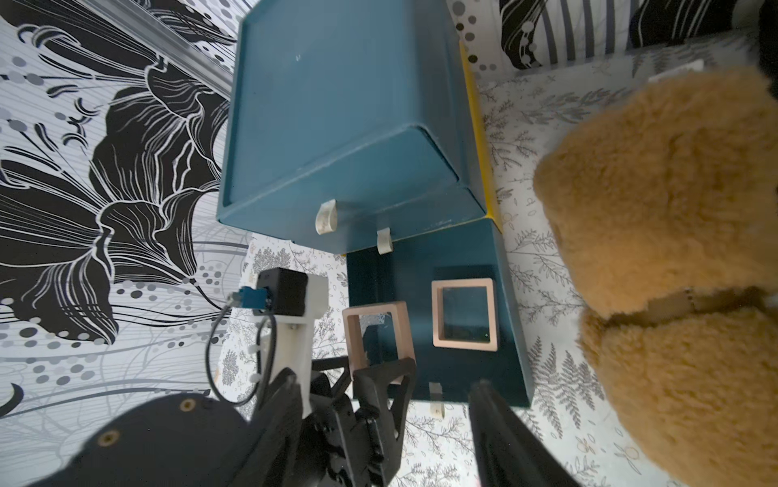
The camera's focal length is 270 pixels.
Query: quick check: the brown plush toy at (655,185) left or right of the tool tip
Result: right
Query: how about the brown plush toy, up or down from the tool axis in the gripper cam?
Result: up
Query: Tell me how much farther the gripper must advance to line up with the brown plush toy. Answer in millimetres.
Result: 87
